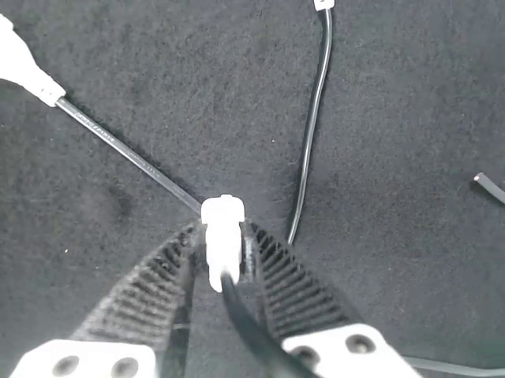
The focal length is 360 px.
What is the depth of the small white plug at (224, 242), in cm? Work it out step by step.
Actual size ≈ 1.1 cm
Edge pixels: (206, 245), (240, 241)
Size in pixels = √((240 − 206)² + (245 − 241)²) = 34 px
Depth = focal length × actual size / size in pixels = 360 × 1.1 / 34 = 11.6 cm
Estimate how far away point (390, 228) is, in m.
0.180
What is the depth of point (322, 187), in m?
0.175
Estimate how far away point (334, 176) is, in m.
0.174
